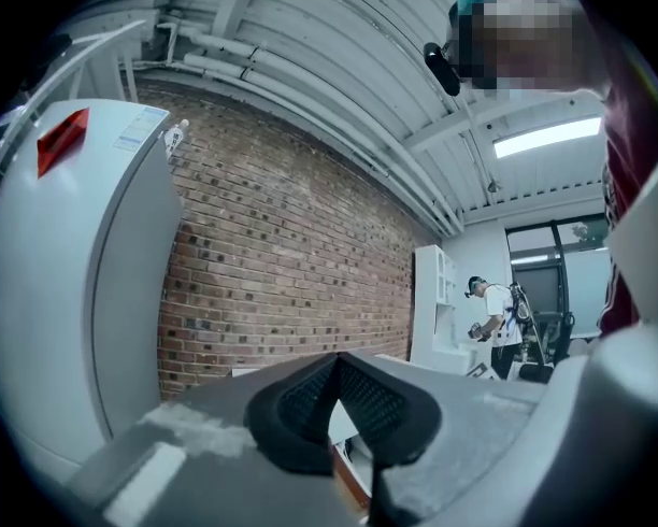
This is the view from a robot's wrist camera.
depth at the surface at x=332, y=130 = 1.08 metres
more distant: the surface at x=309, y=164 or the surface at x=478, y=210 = The surface at x=478, y=210
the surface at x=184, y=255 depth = 0.64 metres
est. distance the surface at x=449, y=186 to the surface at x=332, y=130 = 1.83 metres
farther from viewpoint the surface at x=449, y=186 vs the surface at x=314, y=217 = The surface at x=449, y=186
